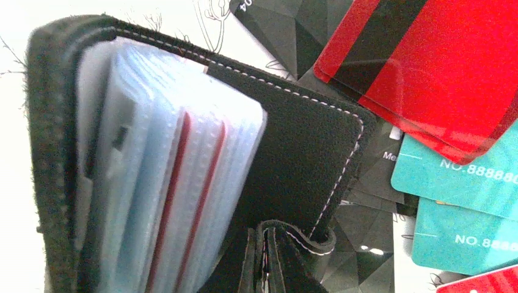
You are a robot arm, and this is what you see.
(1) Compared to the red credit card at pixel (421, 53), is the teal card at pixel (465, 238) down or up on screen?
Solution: Down.
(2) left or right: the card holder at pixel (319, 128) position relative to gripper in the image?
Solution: Right.
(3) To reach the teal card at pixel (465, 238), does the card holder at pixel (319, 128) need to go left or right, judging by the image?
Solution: Right.
